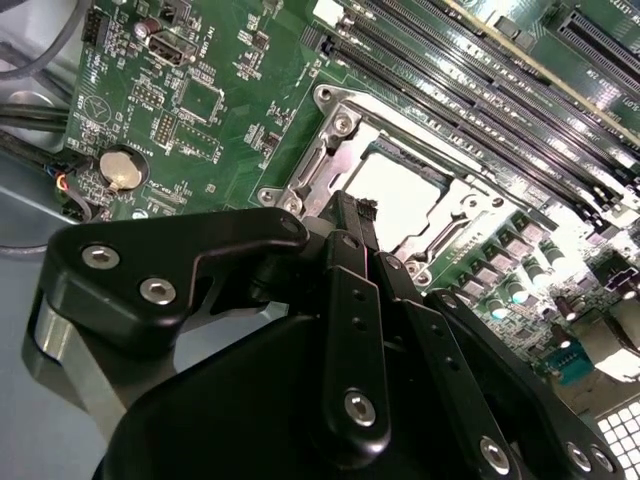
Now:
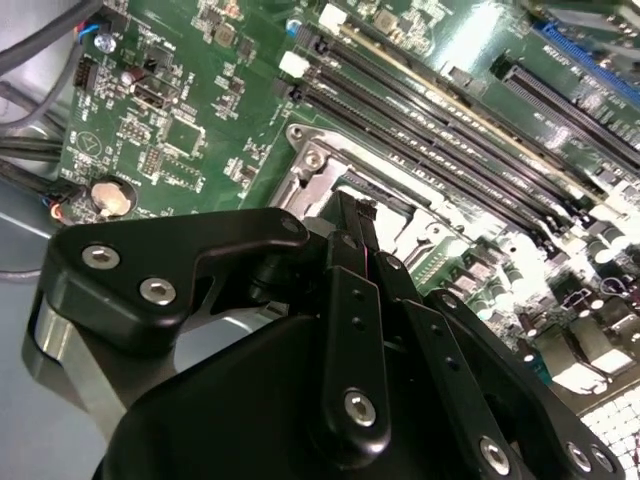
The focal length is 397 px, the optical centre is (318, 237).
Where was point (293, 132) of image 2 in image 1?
[321, 94]
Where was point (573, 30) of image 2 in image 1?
out of view
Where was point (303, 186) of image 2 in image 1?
[331, 154]
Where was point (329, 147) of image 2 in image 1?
[361, 109]
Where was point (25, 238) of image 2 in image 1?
[27, 213]
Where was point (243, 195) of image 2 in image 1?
[264, 166]
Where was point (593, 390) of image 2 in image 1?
[637, 378]
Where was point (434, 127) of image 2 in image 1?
[476, 87]
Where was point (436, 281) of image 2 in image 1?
[468, 261]
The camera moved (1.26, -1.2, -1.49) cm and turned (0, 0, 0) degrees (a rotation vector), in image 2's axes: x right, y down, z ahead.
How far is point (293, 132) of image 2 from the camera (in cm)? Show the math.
Match in image 1: (321, 94)
Lens distortion: small
Without the rotation = (321, 94) rotated by (0, 0, 0) degrees = (321, 94)
Parallax in y = 94 - 132 = -38 px
Pixels from centre = 94 - 237 = -143 px
Depth = (focal length × move down - pixels from centre × move ahead) / parallax = (397 × (-1.2) - (-143) × (-1.49)) / (-38) = (-476.4 - 213.07) / (-38) = -689.47 / (-38) = 18.1 cm
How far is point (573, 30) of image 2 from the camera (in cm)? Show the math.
Match in image 1: out of view, so can't triangulate
Depth by eye ≈ 12.4 cm
